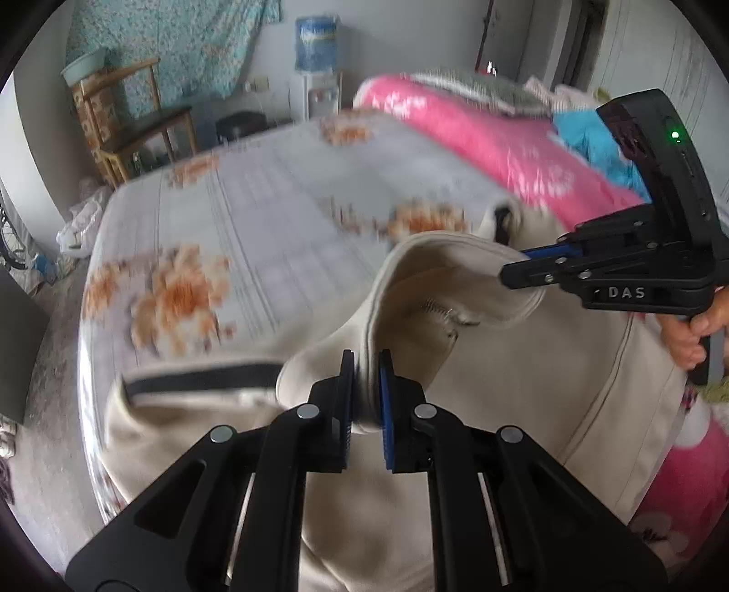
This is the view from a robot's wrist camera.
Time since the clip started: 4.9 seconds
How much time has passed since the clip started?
4.9 seconds have passed since the clip started.
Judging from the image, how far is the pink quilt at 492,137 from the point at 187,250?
50.7 centimeters.
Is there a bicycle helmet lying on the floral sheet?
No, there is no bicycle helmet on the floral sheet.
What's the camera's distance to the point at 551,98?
66.6 centimeters.
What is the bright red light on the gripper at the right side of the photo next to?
The light is green, not red; it's near the top edge of the gripper's body.
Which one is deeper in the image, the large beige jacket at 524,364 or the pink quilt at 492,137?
The pink quilt.
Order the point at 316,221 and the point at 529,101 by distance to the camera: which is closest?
The point at 316,221.
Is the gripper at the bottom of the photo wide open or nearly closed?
Nearly closed
